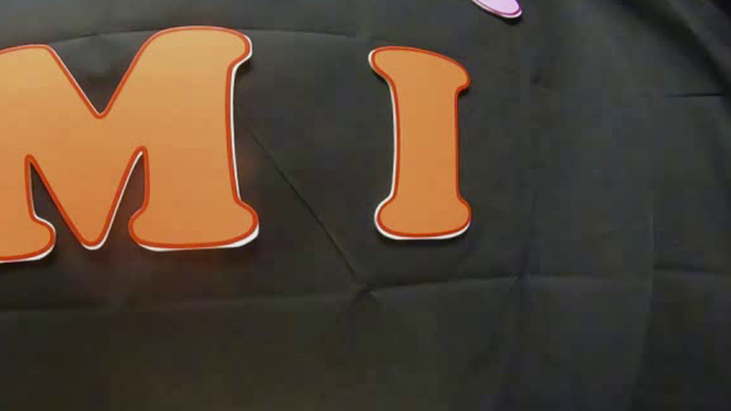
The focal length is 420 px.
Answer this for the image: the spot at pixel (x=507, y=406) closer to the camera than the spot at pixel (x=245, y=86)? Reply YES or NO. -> NO
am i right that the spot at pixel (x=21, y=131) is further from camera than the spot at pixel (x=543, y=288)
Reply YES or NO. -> NO
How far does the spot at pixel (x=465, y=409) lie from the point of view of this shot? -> approximately 0.692m
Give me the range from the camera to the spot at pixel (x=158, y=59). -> approximately 0.431m
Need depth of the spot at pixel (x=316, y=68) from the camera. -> approximately 0.524m
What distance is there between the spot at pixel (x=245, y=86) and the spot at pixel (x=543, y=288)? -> approximately 0.643m
